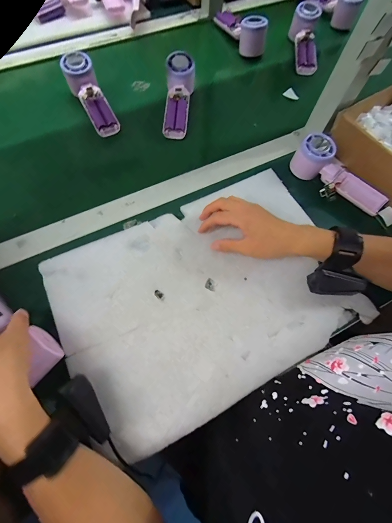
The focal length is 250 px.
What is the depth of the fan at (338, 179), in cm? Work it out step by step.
Edge pixels: (295, 151), (388, 199)
True size ≈ 17.1 cm
Apparent size = √((388 − 295)² + (199 − 151)²) = 105 px
Depth = focal length × true size / apparent size = 250 × 17.1 / 105 = 40.7 cm
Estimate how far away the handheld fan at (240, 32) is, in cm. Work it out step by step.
Edge pixels: (213, 21), (268, 21)
True size ≈ 12.3 cm
Apparent size = 268 − 213 = 55 px
Depth = focal length × true size / apparent size = 250 × 12.3 / 55 = 55.9 cm
